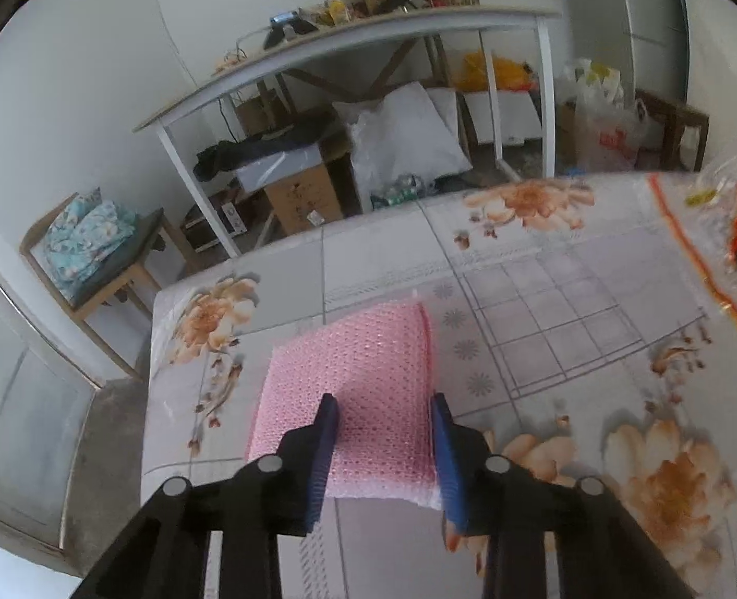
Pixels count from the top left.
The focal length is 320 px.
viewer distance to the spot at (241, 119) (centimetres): 121.6
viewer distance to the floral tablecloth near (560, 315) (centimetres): 16.6
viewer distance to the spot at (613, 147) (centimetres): 102.5
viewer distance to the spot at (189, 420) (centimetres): 19.0
